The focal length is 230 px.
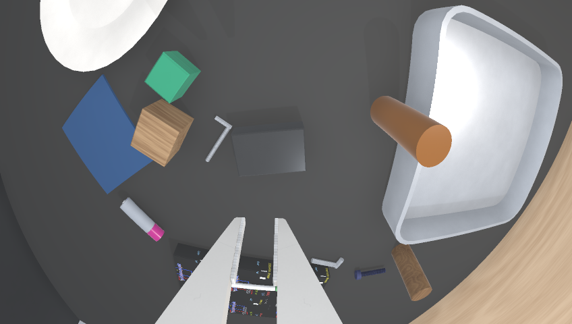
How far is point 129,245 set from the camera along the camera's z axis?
284mm

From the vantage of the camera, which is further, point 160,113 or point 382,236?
point 382,236

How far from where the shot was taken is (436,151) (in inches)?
5.06

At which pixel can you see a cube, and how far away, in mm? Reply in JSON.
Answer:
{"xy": [160, 131], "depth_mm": 165}

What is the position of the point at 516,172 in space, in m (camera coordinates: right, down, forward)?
(0.377, 0.017, 0.240)

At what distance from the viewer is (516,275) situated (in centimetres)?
25.7

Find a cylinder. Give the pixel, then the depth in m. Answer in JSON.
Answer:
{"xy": [412, 130], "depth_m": 0.133}

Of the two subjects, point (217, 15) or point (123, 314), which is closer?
point (217, 15)

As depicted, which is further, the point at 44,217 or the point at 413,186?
the point at 44,217

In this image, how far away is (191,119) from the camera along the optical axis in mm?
195

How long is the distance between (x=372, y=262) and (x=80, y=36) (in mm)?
470

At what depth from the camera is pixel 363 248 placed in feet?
0.95

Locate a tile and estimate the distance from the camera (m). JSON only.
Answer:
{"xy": [104, 136], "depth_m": 0.200}

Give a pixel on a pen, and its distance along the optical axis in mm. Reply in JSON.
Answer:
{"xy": [255, 287], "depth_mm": 279}

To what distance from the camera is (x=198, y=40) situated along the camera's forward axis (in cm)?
16.8

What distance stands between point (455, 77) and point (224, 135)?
0.24 m

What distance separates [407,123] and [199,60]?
17.4cm

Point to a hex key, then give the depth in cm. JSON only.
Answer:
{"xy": [220, 138], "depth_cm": 20.6}

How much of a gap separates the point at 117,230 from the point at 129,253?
52 millimetres

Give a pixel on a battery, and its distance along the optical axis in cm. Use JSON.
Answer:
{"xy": [141, 219], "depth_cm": 23.9}

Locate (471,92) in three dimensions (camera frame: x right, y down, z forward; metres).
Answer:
(0.204, -0.077, 0.187)

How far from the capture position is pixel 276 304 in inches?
12.36

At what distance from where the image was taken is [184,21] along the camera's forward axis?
0.16 meters
